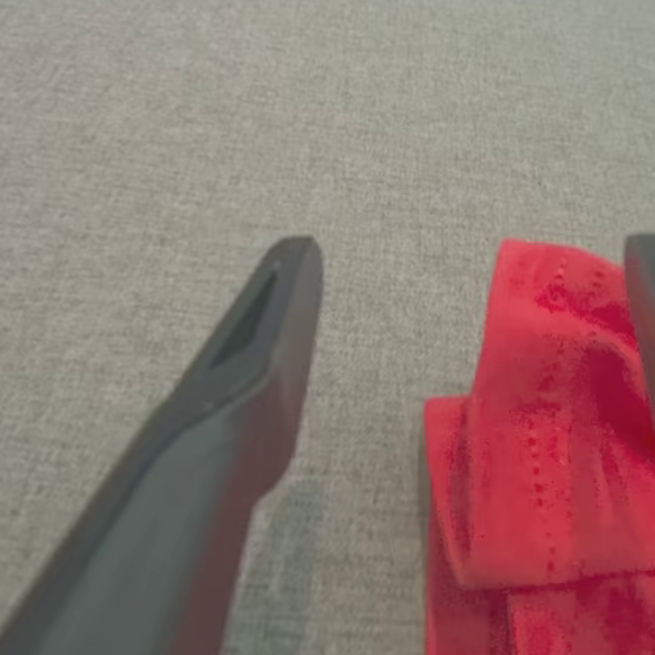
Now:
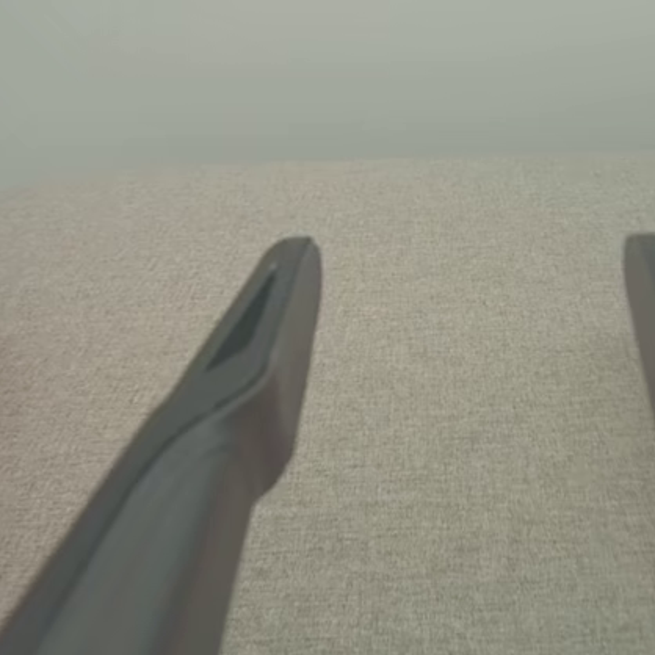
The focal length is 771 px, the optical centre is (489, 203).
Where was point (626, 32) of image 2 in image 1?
out of view
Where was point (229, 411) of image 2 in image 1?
on the gripper
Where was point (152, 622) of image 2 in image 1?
on the gripper
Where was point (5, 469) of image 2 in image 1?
out of view
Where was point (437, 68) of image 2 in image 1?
out of view
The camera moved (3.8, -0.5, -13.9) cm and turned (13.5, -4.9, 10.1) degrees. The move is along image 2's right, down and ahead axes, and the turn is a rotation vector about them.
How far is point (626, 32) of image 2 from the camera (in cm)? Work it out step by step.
Match in image 1: out of view, so can't triangulate
Depth ≈ 76.3 cm
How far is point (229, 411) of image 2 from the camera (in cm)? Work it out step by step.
Match in image 1: it moves with the camera, so can't triangulate
Depth ≈ 7.5 cm
